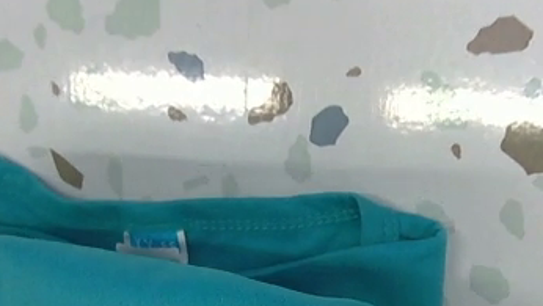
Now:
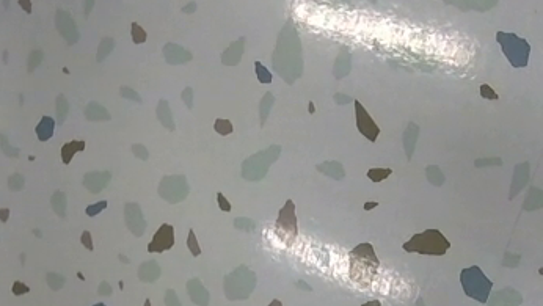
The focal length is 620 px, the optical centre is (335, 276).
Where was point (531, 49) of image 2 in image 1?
[204, 63]
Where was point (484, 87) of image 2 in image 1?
[170, 109]
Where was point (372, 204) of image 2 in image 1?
hidden
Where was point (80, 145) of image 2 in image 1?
out of view
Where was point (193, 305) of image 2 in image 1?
out of view
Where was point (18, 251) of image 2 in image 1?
out of view
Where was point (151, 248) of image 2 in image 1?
out of view
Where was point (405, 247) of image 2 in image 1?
hidden
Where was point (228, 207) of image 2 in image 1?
out of view
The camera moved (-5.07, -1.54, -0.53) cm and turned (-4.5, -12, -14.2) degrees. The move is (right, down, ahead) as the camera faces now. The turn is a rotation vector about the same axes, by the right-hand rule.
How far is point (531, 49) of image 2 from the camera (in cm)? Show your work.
In image 1: (204, 63)
Lens distortion: small
Without the rotation = (204, 63) rotated by (4.5, 12, 14.2) degrees = (395, 0)
Parallax in x = 395 - 531 = -136 px
Pixels from centre = 395 - 335 = 60 px
Depth = (focal length * move right - pixels from centre * move ahead) / parallax = (620 * (-5.07) - 60 * (-0.53)) / (-136) = (-3143.4 - (-31.8)) / (-136) = -3111.6 / (-136) = 22.9 cm
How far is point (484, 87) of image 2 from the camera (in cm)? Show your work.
In image 1: (170, 109)
Lens distortion: small
Without the rotation = (170, 109) rotated by (4.5, 12, 14.2) degrees = (351, 41)
Parallax in x = 351 - 484 = -133 px
Pixels from centre = 351 - 335 = 16 px
Depth = (focal length * move right - pixels from centre * move ahead) / parallax = (620 * (-5.07) - 16 * (-0.53)) / (-133) = (-3143.4 - (-8.48)) / (-133) = -3134.92 / (-133) = 23.6 cm
